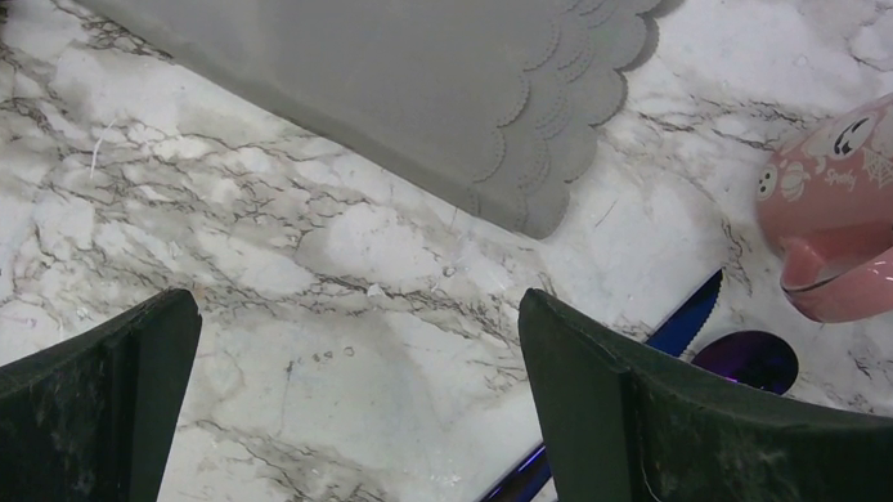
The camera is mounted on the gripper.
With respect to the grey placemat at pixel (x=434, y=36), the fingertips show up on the left side of the frame.
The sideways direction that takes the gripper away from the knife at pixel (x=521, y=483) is left.
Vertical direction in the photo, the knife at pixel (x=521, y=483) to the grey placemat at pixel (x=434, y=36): up.
